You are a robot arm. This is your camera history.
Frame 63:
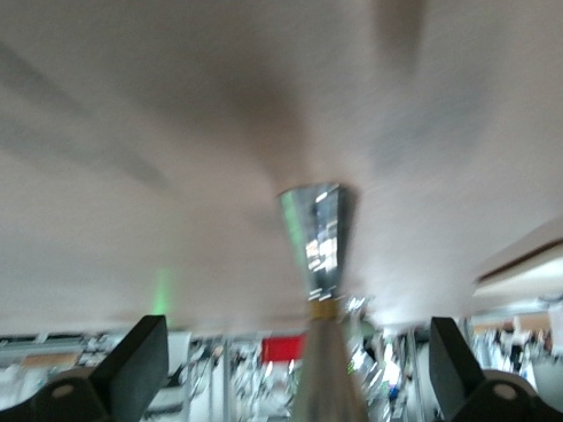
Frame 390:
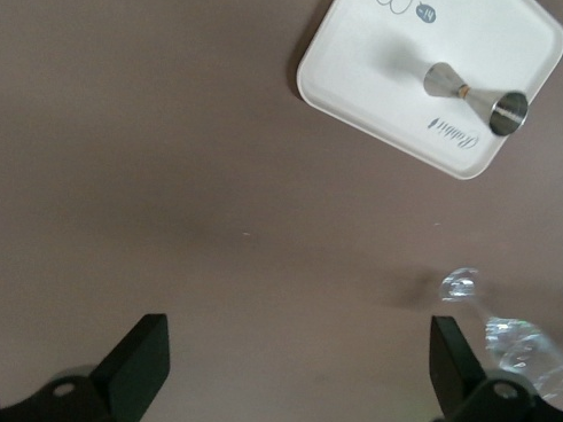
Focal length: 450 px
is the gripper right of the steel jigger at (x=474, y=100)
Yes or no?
No
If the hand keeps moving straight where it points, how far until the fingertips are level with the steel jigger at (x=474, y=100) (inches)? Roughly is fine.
Around 12 inches
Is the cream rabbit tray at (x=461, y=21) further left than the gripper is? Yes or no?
No
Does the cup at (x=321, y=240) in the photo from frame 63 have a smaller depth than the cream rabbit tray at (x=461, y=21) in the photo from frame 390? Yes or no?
Yes
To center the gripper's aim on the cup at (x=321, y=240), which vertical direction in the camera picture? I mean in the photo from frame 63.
Up
